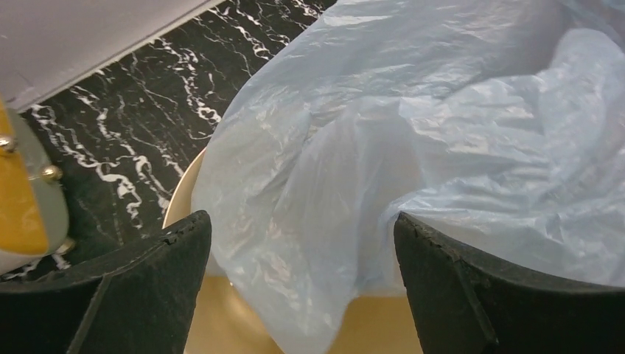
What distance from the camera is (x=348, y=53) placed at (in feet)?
0.717

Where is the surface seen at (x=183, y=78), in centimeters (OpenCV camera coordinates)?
(-20.7, -17.1, 53.6)

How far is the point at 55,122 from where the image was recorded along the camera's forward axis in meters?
0.477

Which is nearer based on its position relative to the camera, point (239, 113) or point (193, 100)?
point (239, 113)

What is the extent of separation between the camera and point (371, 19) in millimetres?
216

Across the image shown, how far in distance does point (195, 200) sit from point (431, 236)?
0.167m

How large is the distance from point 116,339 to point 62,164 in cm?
49.5

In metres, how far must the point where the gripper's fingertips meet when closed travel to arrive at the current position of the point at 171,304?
0.066

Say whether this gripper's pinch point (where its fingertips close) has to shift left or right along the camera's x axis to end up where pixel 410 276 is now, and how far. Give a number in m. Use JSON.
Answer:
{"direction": "right", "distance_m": 0.043}

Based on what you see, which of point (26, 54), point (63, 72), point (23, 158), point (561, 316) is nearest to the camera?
point (561, 316)

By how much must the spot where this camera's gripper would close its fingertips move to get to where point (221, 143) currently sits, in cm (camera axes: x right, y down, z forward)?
(-5.7, -4.3, 7.4)

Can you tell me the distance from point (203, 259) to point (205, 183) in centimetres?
9.8

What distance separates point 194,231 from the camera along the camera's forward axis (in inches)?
4.93

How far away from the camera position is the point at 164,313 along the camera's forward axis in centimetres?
9.9

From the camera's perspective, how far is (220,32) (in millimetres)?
581

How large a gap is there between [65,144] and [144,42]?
0.217 metres

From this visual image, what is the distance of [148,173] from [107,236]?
0.335ft

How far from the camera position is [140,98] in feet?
1.677

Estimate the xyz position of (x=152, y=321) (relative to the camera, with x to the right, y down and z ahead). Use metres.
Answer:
(-0.045, 0.041, 0.091)

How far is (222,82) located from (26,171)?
301mm

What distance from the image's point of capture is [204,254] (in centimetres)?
13.6

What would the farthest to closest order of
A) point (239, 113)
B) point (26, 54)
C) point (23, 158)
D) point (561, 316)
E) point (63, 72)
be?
point (63, 72) > point (26, 54) > point (23, 158) > point (239, 113) > point (561, 316)

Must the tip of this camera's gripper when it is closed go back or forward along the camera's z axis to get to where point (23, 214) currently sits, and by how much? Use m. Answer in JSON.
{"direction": "forward", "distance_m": 0.163}

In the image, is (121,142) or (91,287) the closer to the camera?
(91,287)

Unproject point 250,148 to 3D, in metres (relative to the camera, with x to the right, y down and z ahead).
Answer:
(-0.038, -0.022, 0.219)

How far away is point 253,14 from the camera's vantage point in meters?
0.607
